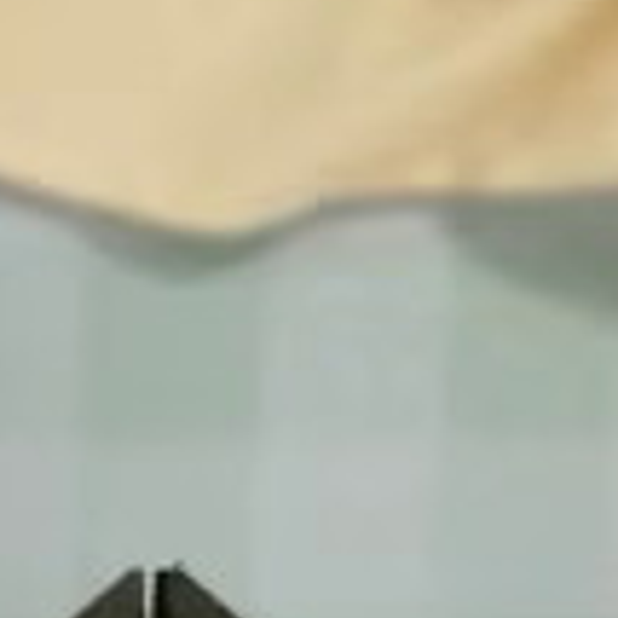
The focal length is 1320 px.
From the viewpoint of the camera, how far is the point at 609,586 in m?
0.324

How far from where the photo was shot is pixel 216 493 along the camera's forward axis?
30.2 centimetres

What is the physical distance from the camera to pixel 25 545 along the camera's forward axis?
11.58 inches

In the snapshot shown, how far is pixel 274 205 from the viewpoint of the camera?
11.57 inches

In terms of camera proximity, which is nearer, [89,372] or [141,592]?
[141,592]

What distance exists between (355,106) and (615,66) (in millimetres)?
56

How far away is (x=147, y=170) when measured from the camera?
28.8cm

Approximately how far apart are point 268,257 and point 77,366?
49mm

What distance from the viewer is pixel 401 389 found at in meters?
0.308

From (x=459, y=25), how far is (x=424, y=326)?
0.067 metres

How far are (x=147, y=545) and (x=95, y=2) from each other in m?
0.122

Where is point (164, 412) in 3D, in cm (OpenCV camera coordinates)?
(-3.3, 2.4, 29.8)

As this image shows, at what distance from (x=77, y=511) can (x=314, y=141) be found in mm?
98

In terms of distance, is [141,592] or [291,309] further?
[291,309]

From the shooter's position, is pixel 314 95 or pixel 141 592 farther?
pixel 314 95

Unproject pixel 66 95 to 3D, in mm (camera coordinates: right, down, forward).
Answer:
(-52, -46, 283)

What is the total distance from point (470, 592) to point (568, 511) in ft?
0.098

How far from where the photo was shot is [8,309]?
289 mm

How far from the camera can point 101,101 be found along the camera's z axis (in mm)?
285

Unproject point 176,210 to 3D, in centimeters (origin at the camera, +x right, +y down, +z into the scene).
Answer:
(-2.9, -2.2, 29.0)

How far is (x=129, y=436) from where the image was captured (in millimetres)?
297
